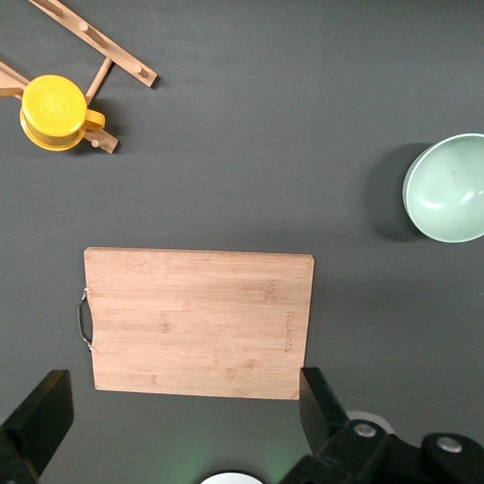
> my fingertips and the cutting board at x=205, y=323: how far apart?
Approximately 16.8 inches.
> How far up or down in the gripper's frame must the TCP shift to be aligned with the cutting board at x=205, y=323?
3.5 inches down.
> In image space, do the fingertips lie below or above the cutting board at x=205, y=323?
Below.
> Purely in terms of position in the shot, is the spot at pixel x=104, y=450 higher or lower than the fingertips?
Lower.
